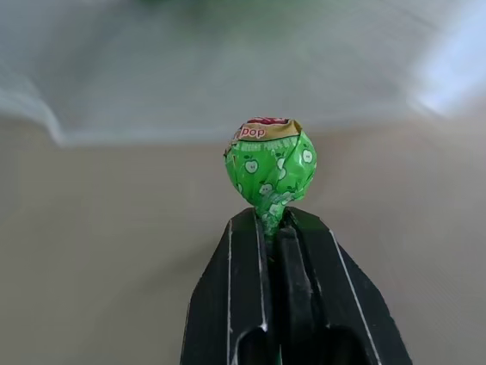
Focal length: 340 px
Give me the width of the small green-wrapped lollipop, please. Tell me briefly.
0.022 metres or so.
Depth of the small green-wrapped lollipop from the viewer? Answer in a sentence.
It's roughly 0.085 metres from the lens.
